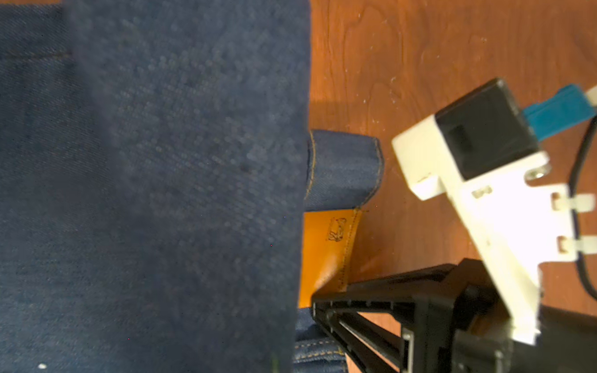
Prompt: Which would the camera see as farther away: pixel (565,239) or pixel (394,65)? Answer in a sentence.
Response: That's pixel (394,65).

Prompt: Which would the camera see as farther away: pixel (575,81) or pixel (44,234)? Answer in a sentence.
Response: That's pixel (575,81).

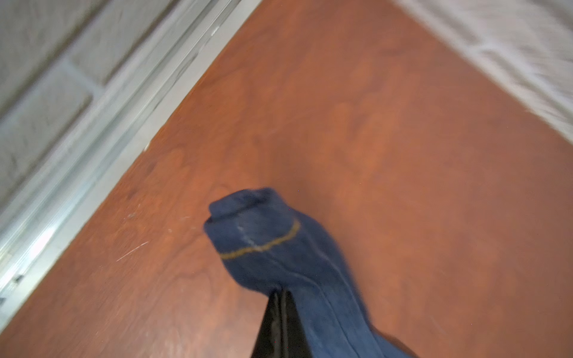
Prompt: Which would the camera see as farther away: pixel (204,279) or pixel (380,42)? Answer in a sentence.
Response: That's pixel (380,42).

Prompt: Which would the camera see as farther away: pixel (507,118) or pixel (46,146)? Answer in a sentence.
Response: That's pixel (507,118).

